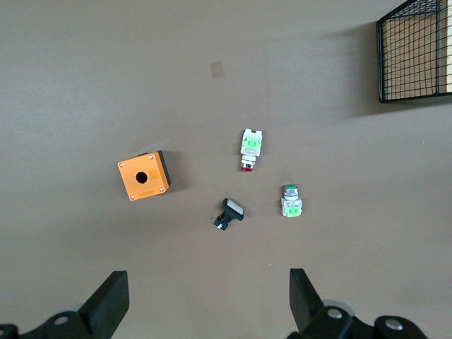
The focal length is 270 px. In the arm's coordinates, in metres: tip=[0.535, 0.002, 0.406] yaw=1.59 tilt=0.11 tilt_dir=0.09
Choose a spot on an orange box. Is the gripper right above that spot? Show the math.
Orange box: pixel (145, 174)
Going straight down, the gripper lands at: (221, 163)
Error right in the image ≈ -0.144 m
Error up in the image ≈ -0.008 m
Image right, in the arm's axes = (cos(yaw), sin(yaw)) = (cos(1.59), sin(1.59)) = (-0.019, 1.000)
Image up, in the arm's axes = (-sin(yaw), cos(yaw)) = (-1.000, -0.019)
Move = error right × image right + error up × image up = -0.144 × (-0.019, 1.000) + (-0.008) × (-1.000, -0.019) = (0.011, -0.144) m
Target = tip + move = (0.535, 0.002) + (0.011, -0.144) = (0.546, -0.142) m
Length of the move = √(0.011² + (-0.144)²) = 0.144 m
Lined up (within 0.02 m)? 0.144 ≥ 0.02, so no
